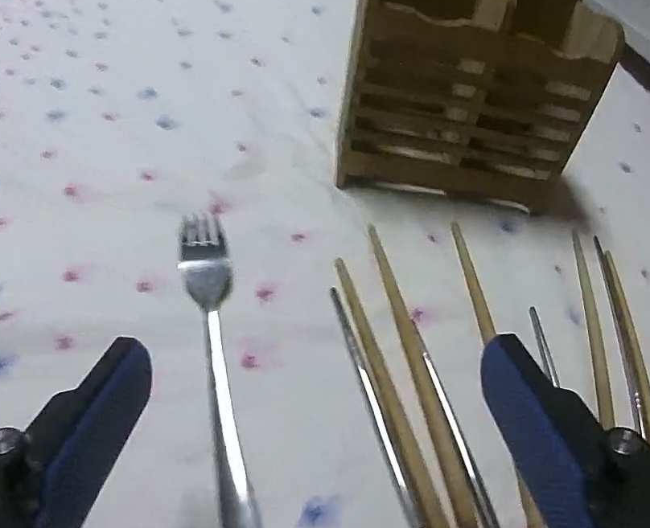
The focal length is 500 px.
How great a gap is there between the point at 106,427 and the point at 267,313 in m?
0.142

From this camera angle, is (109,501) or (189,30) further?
(189,30)

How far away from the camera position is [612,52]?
0.222 m

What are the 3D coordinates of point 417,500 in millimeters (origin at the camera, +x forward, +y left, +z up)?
(182, -37, -96)

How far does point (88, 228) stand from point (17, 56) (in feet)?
0.775

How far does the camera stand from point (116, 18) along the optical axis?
1.351 feet

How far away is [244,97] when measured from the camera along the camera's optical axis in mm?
342

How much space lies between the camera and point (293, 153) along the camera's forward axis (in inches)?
12.16

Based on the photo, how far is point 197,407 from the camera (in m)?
0.195

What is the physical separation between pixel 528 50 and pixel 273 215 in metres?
0.164

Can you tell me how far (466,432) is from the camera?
20.4 centimetres

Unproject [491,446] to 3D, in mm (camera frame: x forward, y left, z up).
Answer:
(201, -73, -82)

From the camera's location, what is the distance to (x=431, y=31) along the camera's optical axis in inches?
8.69

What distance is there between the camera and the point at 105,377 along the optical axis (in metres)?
0.095

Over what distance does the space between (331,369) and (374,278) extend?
0.192 ft

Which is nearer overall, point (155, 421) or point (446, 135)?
point (155, 421)

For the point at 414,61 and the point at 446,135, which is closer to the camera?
the point at 414,61

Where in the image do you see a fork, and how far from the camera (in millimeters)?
(215,373), 206 millimeters
